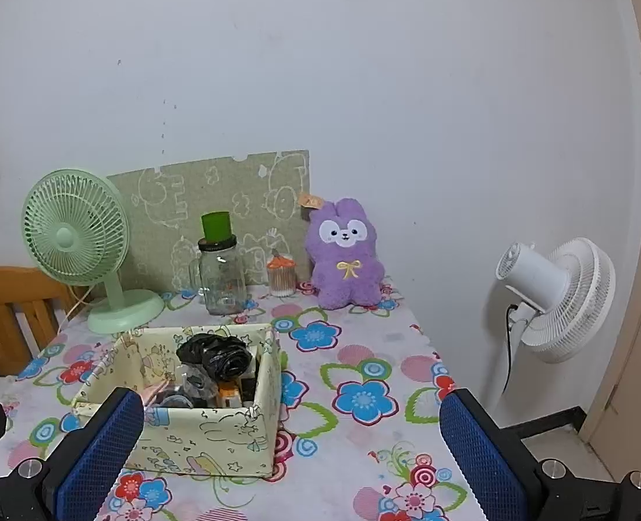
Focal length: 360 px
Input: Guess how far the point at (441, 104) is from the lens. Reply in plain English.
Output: The z-distance from the camera to the point at (441, 104) is 703 millimetres.
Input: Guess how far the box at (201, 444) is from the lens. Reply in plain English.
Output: The z-distance from the camera to the box at (201, 444) is 285 millimetres.
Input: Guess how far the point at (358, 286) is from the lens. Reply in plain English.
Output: The z-distance from the camera to the point at (358, 286) is 652 millimetres.
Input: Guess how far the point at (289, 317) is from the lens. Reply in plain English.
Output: The z-distance from the camera to the point at (289, 317) is 636 millimetres.
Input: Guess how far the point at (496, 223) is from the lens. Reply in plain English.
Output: The z-distance from the camera to the point at (496, 223) is 800 millimetres.
